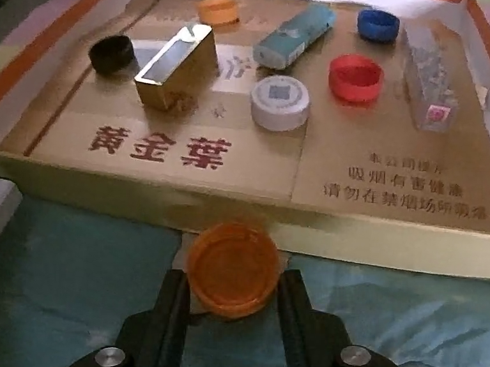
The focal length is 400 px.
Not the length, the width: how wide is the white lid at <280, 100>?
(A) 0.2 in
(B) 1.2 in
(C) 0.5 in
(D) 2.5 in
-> (B) 1.2 in
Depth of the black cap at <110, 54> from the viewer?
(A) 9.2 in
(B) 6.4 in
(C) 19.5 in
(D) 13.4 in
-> (A) 9.2 in
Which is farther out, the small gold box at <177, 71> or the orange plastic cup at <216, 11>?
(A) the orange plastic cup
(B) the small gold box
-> (A) the orange plastic cup
